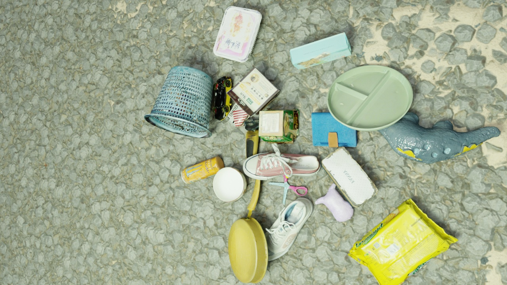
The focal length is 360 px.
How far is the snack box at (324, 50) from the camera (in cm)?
110.3
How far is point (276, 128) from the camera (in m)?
1.07
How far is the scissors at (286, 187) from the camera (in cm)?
114.9
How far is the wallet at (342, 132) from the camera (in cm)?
107.9
